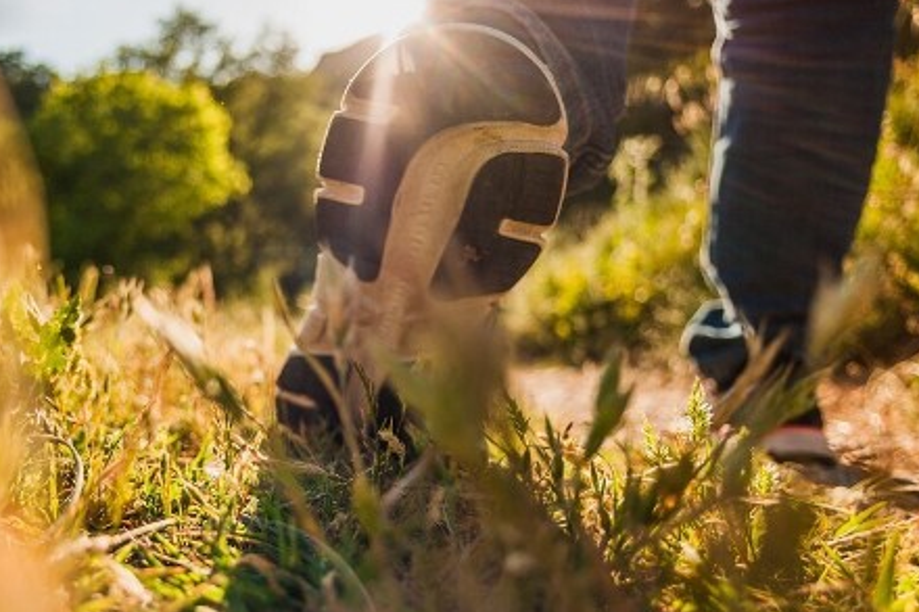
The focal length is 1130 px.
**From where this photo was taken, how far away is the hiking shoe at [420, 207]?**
Around 60.5 centimetres.

